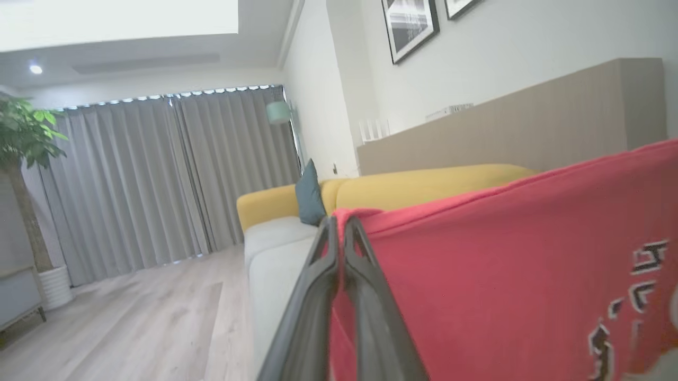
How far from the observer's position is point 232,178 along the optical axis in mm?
3576

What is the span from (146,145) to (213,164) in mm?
810

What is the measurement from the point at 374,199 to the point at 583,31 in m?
0.934

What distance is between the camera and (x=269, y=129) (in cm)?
372.5

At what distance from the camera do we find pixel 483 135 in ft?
3.141

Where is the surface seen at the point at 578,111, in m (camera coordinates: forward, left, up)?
(0.672, -0.646, 0.247)

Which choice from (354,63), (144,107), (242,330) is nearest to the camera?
(242,330)

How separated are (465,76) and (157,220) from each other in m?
3.686

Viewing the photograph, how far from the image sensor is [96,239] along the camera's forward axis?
9.976 ft

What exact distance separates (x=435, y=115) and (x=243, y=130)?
3.047 m

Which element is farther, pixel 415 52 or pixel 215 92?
pixel 215 92

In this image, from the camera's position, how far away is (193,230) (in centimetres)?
338.9

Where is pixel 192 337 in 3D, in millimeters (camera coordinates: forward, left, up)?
(1425, 826, -764)

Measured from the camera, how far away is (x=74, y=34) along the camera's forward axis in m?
2.151

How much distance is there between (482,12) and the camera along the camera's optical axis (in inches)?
43.60

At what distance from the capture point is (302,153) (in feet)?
11.930

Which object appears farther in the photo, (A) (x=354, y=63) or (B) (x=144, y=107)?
(B) (x=144, y=107)

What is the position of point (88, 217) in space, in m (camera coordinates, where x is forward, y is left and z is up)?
(3.006, 3.036, -0.185)

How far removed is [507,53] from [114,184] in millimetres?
4051

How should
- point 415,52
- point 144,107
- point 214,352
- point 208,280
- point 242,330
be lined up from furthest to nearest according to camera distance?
point 144,107
point 208,280
point 415,52
point 242,330
point 214,352

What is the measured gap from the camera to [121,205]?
313.3 centimetres

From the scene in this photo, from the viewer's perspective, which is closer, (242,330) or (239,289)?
(242,330)

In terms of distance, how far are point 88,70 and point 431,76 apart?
3.771m
